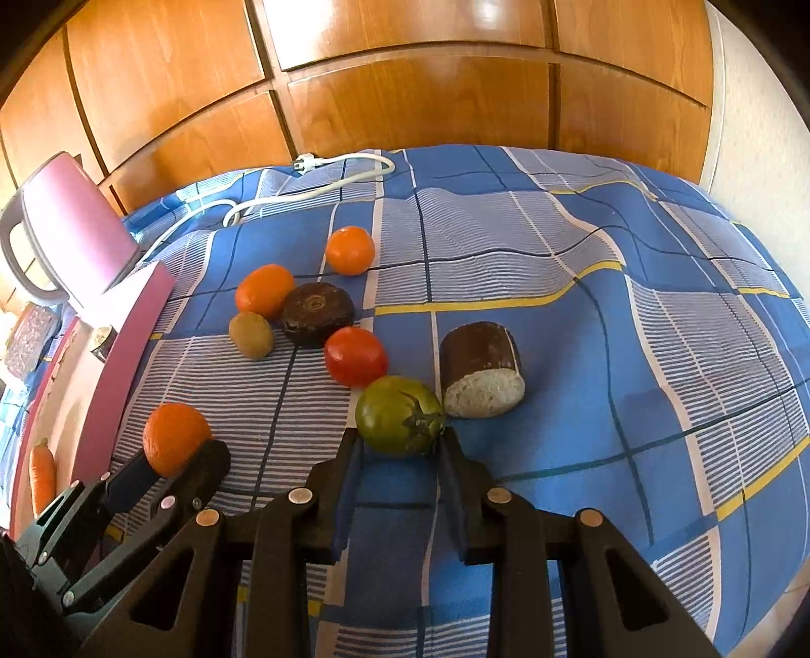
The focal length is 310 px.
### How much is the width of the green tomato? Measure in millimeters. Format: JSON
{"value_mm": 34}

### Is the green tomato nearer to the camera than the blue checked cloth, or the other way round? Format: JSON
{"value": "green tomato"}

